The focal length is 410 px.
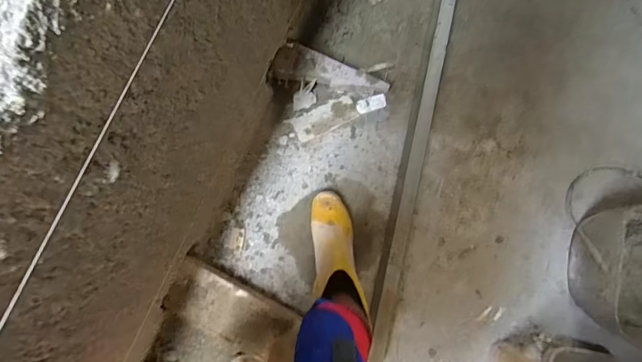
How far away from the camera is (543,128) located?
1.18m

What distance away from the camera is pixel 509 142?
3.831 feet

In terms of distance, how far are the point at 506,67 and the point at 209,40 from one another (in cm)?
101.9

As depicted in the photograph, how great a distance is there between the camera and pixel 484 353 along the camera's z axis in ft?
3.68

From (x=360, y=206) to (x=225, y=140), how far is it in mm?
447

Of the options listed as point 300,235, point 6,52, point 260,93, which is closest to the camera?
point 6,52

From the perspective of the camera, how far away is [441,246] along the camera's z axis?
3.719ft

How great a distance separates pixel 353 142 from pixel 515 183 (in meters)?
0.48

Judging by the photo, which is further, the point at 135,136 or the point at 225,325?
the point at 225,325

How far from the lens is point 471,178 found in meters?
1.16

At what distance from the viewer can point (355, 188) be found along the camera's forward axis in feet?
3.73

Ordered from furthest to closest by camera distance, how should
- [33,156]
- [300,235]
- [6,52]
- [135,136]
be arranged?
[300,235], [135,136], [33,156], [6,52]

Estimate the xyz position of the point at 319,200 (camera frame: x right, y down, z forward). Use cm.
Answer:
(-0.5, 5.2, 107.2)

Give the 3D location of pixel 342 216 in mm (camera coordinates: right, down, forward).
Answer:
(56, 91, 1065)

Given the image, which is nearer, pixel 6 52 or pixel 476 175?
pixel 6 52

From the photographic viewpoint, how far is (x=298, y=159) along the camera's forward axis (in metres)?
1.13

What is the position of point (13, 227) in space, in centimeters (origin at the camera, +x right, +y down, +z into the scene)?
(-25.3, 3.8, 33.6)

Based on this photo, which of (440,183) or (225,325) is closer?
(225,325)

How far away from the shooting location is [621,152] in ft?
3.87

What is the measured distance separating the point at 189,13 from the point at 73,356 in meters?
0.50

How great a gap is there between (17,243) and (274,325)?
742 millimetres

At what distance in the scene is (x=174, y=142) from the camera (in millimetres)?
591

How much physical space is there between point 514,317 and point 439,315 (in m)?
0.20
